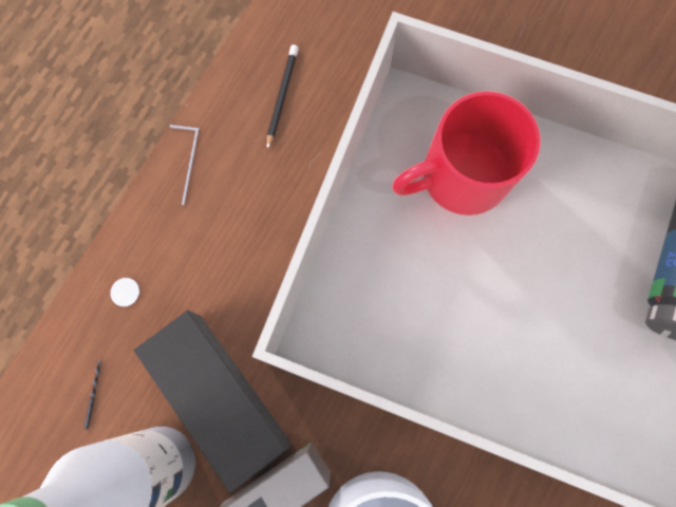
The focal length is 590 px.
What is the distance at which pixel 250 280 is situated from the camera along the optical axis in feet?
1.684

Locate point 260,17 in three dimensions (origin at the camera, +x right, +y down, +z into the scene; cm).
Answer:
(-7.5, -22.9, 56.6)

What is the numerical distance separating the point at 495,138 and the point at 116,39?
1.102 metres

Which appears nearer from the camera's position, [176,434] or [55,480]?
[55,480]

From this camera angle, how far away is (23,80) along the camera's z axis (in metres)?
1.306

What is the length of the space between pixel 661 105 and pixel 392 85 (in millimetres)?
222

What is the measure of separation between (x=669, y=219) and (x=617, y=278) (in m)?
0.072

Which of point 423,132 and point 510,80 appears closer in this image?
point 510,80

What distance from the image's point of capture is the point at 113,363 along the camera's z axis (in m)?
0.499

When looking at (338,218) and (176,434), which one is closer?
(176,434)

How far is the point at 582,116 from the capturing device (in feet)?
1.692

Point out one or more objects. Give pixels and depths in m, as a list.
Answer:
- block (212, 399): 0.446 m
- coin (125, 292): 0.510 m
- pencil (282, 94): 0.542 m

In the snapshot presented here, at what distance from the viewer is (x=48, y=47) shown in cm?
132.3

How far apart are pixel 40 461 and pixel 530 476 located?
405mm

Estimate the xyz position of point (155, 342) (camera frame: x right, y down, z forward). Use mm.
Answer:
(-143, 70, 455)

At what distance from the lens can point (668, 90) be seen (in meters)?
0.548

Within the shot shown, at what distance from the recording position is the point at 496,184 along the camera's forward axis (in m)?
0.445

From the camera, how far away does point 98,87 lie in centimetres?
130.2
